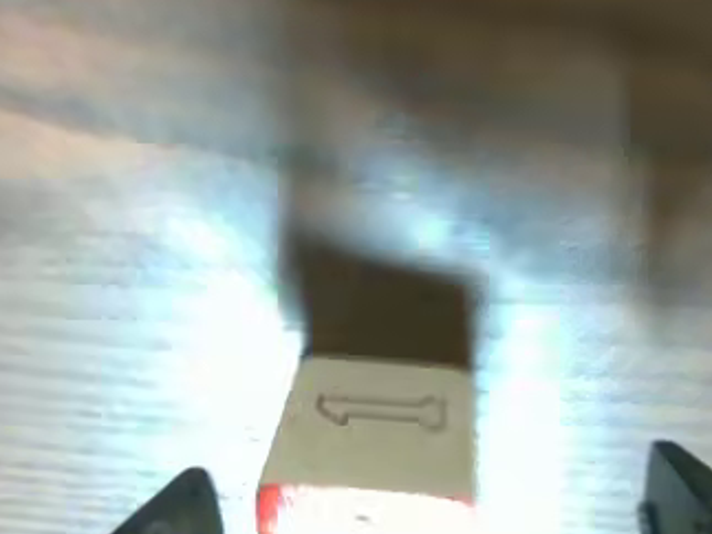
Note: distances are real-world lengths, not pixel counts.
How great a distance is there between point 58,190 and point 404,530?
0.238 feet

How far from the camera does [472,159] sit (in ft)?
0.339

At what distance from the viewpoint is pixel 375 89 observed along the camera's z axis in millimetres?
101

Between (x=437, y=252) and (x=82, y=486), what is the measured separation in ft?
0.275

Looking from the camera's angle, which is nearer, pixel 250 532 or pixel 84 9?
pixel 84 9

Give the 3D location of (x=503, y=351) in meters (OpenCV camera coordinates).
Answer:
(0.025, 0.014, 0.117)

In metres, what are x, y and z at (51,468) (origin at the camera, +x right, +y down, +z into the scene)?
(-0.057, 0.038, 0.140)

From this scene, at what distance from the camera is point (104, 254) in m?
0.118

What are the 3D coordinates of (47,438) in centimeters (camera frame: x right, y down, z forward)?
(-5.6, 3.1, 13.7)

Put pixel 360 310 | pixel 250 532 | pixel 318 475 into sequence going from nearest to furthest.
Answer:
pixel 318 475, pixel 360 310, pixel 250 532

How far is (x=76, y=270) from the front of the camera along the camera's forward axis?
0.393 ft

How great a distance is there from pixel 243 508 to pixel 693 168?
0.328 ft

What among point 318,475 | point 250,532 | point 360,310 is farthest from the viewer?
point 250,532

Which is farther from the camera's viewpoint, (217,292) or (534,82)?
(217,292)

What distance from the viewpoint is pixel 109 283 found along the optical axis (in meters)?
0.120

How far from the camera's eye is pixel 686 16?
3.59 inches

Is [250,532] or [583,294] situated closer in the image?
[583,294]

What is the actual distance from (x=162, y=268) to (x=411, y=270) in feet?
0.131

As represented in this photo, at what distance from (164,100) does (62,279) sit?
0.119 ft

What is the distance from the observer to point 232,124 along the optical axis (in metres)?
0.106

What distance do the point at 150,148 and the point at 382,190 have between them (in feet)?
0.115

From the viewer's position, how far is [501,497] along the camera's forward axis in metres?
0.130

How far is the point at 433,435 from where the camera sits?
0.103 meters
